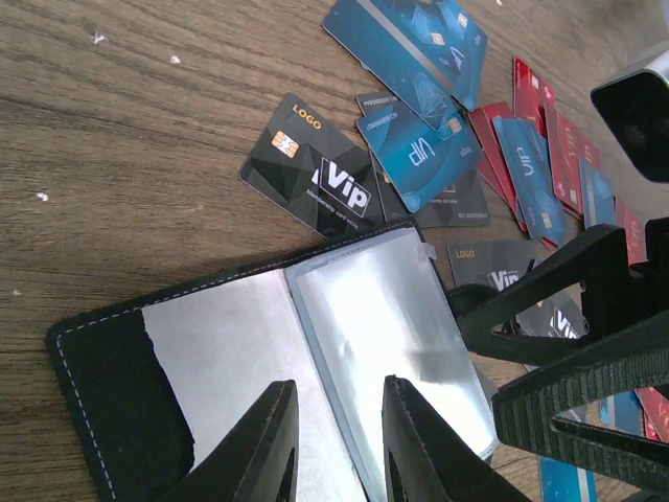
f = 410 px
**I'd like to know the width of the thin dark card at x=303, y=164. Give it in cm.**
6.7 centimetres

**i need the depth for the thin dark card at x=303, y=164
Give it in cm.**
17.9 centimetres

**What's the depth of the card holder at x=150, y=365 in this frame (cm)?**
12.3 centimetres

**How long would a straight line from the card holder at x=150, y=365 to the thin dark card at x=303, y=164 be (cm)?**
10.1 centimetres

